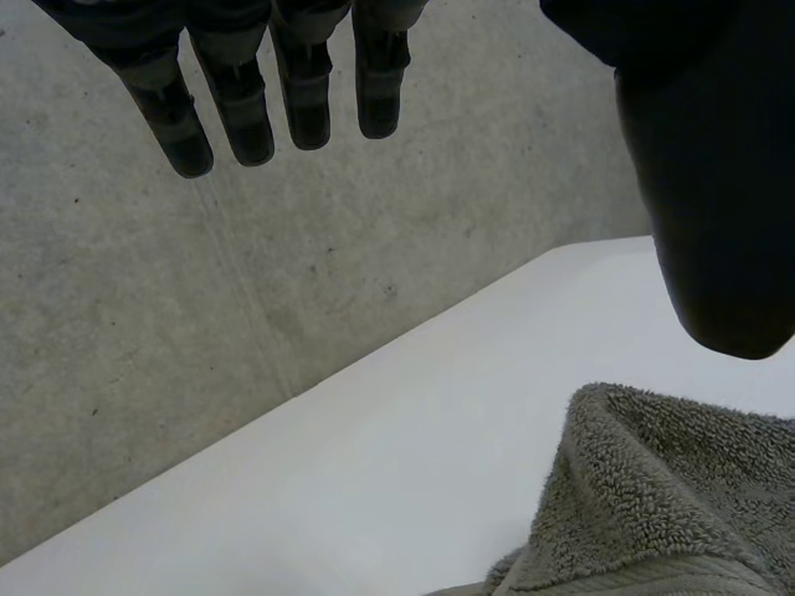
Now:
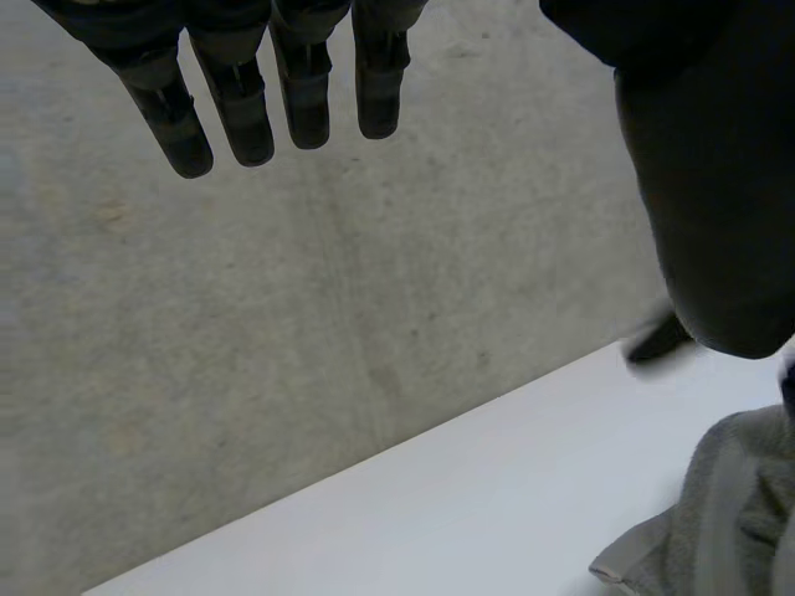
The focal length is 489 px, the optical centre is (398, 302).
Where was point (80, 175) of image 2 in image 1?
out of view
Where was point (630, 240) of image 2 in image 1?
[528, 163]
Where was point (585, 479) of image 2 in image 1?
[500, 390]
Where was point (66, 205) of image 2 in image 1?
out of view
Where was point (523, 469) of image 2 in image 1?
[437, 392]
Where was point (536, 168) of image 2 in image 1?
[427, 87]
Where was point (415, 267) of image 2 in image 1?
[306, 197]
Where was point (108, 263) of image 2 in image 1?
out of view
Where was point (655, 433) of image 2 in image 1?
[564, 339]
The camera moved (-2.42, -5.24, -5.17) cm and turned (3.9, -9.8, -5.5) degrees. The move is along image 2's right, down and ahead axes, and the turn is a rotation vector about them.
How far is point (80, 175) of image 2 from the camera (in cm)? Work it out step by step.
In image 1: out of view, so can't triangulate
Depth ≈ 55.2 cm
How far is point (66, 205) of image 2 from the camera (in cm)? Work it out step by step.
In image 1: out of view, so can't triangulate
Depth ≈ 54.7 cm
